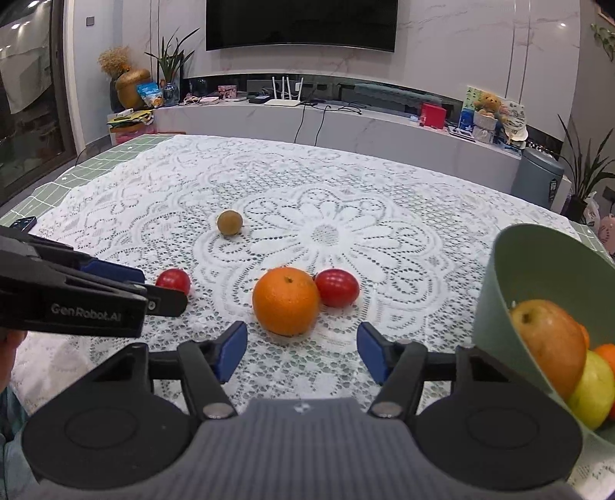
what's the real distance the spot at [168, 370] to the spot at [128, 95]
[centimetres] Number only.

246.8

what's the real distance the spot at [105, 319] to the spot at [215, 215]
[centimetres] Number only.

23.3

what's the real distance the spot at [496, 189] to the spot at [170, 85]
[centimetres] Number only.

230.2

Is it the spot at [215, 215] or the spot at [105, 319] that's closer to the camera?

spot at [105, 319]

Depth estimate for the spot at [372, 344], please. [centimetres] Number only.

11.1

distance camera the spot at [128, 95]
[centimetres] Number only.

169.4

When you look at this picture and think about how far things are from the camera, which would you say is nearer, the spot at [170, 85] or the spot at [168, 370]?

spot at [168, 370]

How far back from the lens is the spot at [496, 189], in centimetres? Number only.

131.2

